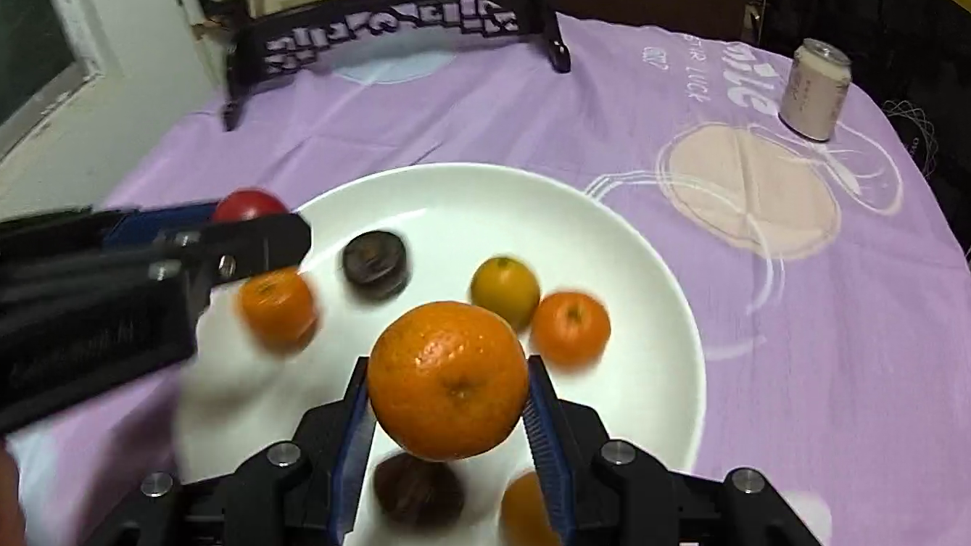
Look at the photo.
Operator: Quick one: is the orange under 3 inches wide? Yes or no?
Robot: yes
Operator: In this picture, how far from the camera is the orange? Tell me briefly.
Robot: In camera coordinates, the orange has a depth of 3.8 inches.
